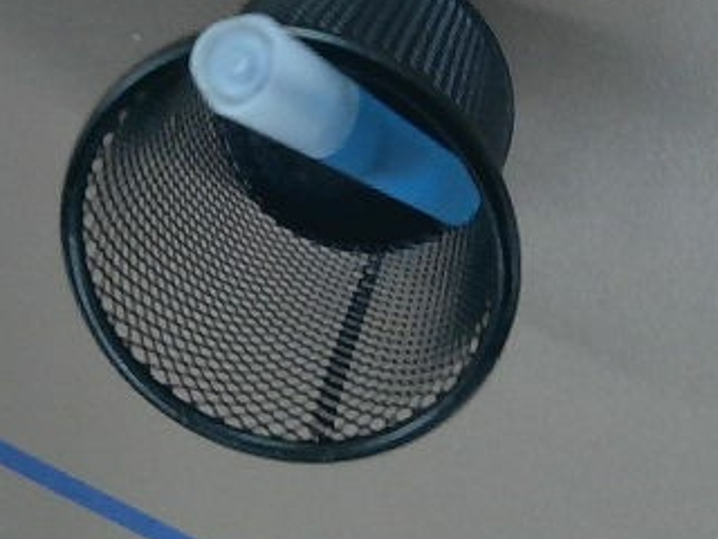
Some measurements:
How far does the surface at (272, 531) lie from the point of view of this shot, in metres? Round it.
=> approx. 0.36 m
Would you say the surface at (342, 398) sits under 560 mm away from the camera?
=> yes
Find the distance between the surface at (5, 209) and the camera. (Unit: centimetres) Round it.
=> approx. 32 cm
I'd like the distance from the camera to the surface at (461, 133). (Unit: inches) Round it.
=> approx. 8 in
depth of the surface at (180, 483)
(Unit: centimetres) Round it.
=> approx. 36 cm
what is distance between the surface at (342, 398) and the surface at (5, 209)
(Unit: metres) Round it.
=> approx. 0.14 m
